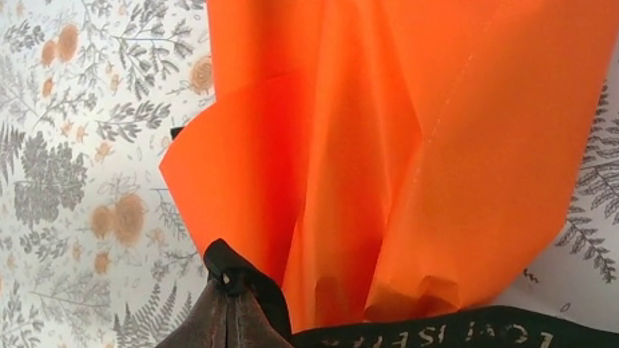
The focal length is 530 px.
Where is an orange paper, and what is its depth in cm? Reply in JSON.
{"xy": [385, 149], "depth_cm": 22.3}
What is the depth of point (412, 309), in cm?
21.7
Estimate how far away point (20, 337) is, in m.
0.590
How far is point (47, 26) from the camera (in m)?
0.583
